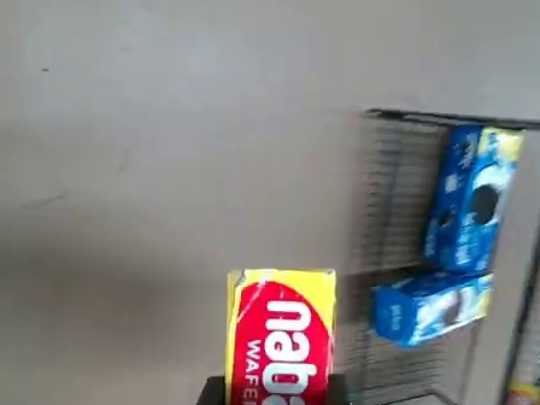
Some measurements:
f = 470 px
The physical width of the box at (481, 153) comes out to 8.1 cm.
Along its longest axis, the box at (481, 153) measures 17.3 cm.
